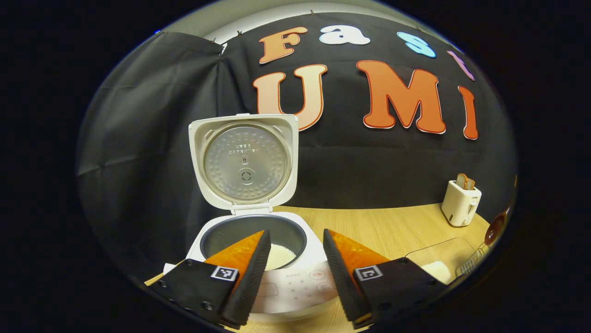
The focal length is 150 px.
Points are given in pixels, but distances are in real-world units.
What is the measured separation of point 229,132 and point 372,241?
54.7 centimetres

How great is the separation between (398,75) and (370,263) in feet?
2.064

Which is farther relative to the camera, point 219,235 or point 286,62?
point 286,62

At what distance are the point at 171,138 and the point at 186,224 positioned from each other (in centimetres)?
49.3

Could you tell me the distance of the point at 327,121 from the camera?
1.714ft

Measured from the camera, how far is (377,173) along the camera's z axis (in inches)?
20.20

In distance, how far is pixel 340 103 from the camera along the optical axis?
48.0cm

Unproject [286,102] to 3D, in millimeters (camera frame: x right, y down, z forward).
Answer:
(-37, -319, 570)

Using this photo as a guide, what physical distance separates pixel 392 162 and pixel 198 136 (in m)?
0.616

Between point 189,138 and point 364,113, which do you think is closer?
point 189,138

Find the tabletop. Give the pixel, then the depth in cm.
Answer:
(383,224), 46.2 cm

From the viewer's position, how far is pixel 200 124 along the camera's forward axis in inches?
10.24

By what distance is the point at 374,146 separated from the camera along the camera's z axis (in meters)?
0.483

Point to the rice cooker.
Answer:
(292, 287)

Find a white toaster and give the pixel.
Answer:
[461,202]

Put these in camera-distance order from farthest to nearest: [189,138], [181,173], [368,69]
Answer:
[181,173] > [368,69] > [189,138]

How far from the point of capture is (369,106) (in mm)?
438

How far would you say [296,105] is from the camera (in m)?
0.555

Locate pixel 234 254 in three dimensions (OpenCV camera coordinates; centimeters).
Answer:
(-4.6, 7.3, 8.8)

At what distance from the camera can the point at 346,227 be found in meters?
0.516
